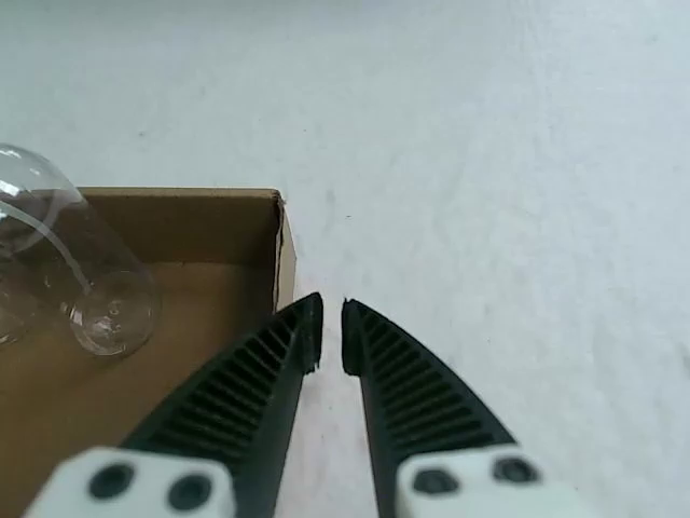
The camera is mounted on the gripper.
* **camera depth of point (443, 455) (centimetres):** 8.1
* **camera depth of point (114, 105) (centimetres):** 28.6
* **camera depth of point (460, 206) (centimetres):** 24.1
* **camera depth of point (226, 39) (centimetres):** 30.8
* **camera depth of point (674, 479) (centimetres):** 17.9
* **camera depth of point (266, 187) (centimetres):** 25.4
